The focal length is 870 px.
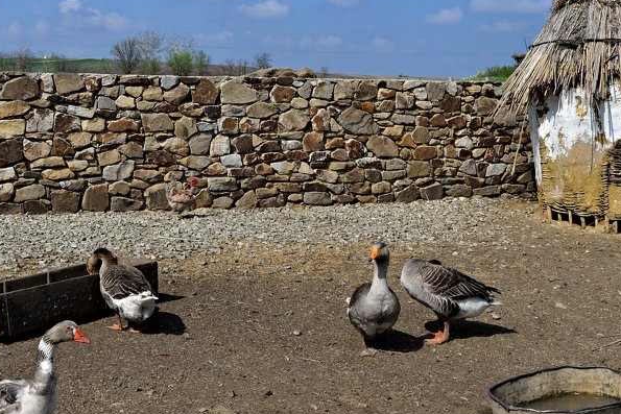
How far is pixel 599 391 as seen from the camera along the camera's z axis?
584 centimetres

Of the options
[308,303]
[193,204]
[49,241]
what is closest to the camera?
[308,303]

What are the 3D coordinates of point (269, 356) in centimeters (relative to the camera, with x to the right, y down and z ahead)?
(-33, 124, 734)

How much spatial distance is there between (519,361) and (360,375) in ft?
4.48

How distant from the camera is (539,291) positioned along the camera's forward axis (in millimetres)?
9286

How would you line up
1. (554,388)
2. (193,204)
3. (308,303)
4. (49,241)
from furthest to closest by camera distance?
(193,204), (49,241), (308,303), (554,388)

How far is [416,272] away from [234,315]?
1955 mm

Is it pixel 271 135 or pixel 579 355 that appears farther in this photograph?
pixel 271 135

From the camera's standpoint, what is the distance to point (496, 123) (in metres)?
14.8

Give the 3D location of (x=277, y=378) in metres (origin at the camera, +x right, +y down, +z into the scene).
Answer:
(-0.25, 1.33, 6.84)

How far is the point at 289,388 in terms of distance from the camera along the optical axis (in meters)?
6.62

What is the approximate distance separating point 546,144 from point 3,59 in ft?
40.3

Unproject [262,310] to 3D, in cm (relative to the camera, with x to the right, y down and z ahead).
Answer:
(-47, 102, 866)

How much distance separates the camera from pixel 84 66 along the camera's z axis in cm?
2003

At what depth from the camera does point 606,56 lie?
11747 mm

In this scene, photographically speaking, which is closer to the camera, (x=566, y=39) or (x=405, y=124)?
(x=566, y=39)

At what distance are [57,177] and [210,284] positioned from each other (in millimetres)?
4479

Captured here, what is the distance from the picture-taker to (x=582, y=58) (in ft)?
39.1

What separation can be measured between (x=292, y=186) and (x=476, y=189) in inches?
128

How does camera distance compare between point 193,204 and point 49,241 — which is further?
point 193,204

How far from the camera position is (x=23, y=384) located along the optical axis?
513cm

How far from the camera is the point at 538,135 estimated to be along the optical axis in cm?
1312

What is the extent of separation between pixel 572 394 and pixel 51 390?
132 inches
